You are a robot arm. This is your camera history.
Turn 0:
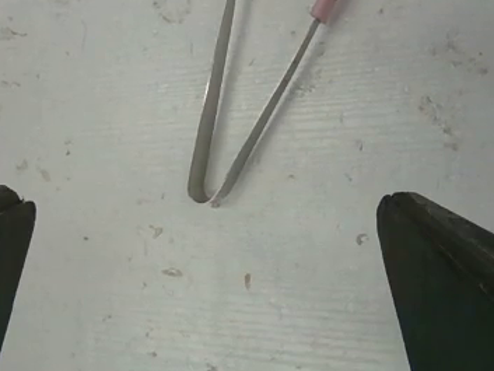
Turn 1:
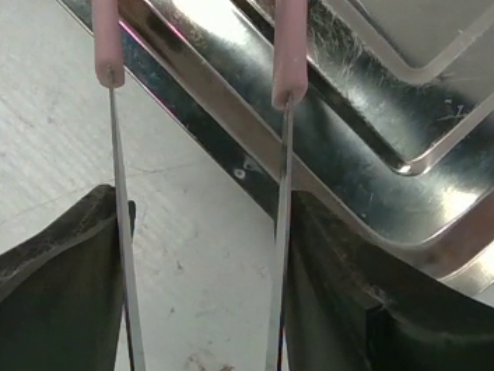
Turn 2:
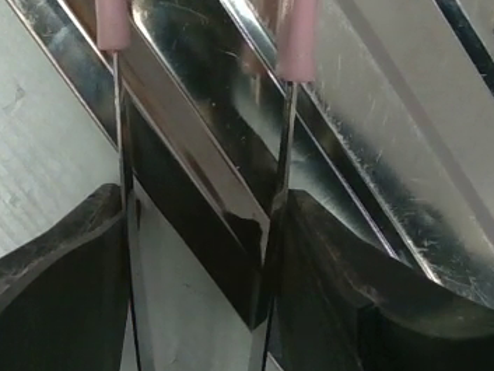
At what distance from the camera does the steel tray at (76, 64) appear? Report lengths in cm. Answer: The steel tray at (76, 64) has a depth from the camera of 14.1 cm.
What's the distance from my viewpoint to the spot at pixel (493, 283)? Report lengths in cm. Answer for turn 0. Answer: The depth of the spot at pixel (493, 283) is 9.4 cm.
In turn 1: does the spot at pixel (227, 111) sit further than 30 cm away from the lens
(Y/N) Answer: N
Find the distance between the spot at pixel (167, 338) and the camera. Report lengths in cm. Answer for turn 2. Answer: The range from the camera to the spot at pixel (167, 338) is 16.0 cm.
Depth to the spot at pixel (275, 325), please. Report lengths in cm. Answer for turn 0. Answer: From the look of it, the spot at pixel (275, 325) is 32.0 cm from the camera.
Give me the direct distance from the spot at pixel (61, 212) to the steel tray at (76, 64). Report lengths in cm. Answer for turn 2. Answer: A straight line from the spot at pixel (61, 212) to the steel tray at (76, 64) would be 3.7 cm long.
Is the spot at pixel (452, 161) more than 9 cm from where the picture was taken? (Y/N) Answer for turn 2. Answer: Y
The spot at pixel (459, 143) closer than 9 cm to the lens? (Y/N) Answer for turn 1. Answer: N
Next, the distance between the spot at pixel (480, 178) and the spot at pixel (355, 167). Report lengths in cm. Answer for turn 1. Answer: Measured point to point, the spot at pixel (480, 178) and the spot at pixel (355, 167) are 4.4 cm apart.
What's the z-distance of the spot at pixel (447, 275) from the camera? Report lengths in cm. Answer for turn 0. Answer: The camera sees the spot at pixel (447, 275) at a depth of 11.2 cm.
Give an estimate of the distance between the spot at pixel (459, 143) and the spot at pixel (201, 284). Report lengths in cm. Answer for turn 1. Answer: The 3D distance between the spot at pixel (459, 143) and the spot at pixel (201, 284) comes to 10.4 cm.
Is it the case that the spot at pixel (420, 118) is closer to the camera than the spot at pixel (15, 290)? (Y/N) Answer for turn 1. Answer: N
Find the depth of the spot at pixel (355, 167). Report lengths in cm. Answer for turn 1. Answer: From where the picture was taken, the spot at pixel (355, 167) is about 21.6 cm away.
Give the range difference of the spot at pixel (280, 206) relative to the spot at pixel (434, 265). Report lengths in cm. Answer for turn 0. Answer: How much farther the spot at pixel (280, 206) is than the spot at pixel (434, 265) from the camera: 20.1 cm.
